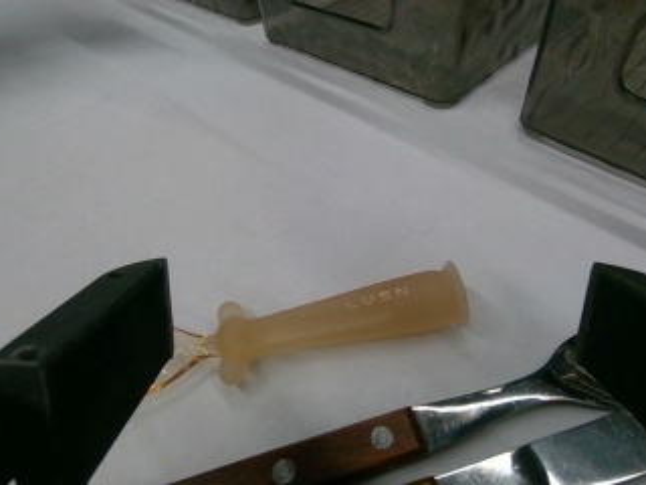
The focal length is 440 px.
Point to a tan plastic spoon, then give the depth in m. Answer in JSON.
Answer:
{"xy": [346, 314], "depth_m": 0.135}

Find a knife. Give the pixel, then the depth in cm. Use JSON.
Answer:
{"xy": [556, 449], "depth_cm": 11.0}

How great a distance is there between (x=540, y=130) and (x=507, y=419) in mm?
127

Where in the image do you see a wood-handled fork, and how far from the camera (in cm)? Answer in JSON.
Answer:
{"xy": [465, 411], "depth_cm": 12.1}

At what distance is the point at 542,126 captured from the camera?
0.188m

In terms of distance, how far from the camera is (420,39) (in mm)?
202

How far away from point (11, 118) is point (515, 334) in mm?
308

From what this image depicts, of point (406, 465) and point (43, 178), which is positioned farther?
point (43, 178)

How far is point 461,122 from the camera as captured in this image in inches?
8.26

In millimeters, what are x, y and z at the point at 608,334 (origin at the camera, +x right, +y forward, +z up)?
(52, 79, -17)

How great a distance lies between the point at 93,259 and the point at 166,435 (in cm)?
8.7

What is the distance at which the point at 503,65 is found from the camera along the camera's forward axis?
9.22 inches

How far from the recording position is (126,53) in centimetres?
31.3

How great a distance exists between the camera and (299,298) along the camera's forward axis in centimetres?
15.6

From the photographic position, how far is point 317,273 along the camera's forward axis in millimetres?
162

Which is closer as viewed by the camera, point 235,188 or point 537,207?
point 537,207

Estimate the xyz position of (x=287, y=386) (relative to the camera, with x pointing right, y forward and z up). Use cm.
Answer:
(-1.1, 13.6, -4.5)

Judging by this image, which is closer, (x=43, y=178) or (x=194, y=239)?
(x=194, y=239)

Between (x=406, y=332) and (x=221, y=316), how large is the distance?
0.205 feet

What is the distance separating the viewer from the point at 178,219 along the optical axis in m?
0.192
